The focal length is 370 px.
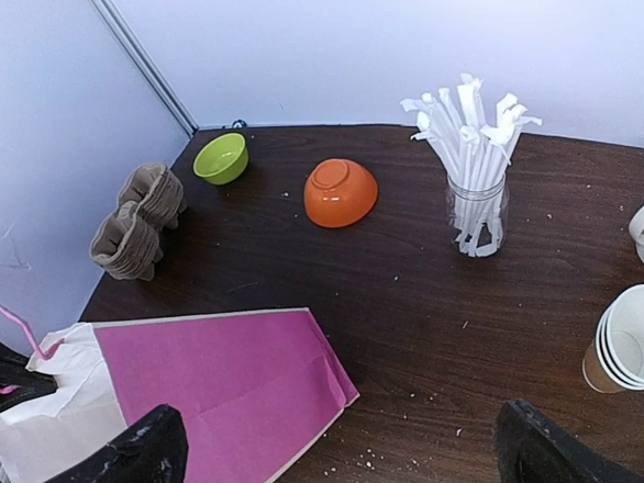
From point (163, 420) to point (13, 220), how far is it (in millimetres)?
729

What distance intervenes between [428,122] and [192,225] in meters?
0.504

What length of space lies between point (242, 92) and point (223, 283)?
416 mm

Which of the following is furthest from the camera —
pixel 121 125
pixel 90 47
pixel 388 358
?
pixel 121 125

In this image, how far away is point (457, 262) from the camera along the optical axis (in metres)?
0.449

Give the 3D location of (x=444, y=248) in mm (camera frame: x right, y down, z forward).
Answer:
(159, 10, 467)

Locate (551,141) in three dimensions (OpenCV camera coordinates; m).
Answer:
(0.361, -0.157, 0.497)

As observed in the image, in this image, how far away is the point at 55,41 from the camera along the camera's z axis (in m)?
0.545

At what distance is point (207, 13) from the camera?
0.577 m

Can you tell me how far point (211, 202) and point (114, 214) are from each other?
0.186 meters

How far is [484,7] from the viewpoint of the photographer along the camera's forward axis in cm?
39.5

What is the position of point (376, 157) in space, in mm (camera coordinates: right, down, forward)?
(89, -139, 601)

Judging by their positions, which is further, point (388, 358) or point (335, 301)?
point (335, 301)

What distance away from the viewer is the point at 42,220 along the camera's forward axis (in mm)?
609

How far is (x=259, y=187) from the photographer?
65.8cm

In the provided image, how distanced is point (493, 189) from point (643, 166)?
328mm

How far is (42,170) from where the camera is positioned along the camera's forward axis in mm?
592

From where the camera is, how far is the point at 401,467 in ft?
1.117

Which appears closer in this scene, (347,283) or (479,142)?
(479,142)

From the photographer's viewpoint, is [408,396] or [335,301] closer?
[408,396]

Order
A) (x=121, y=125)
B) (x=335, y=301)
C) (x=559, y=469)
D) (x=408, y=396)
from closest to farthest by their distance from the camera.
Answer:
(x=559, y=469) → (x=408, y=396) → (x=335, y=301) → (x=121, y=125)

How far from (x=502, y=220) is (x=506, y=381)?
18.4 cm

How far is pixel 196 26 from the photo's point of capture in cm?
61.3
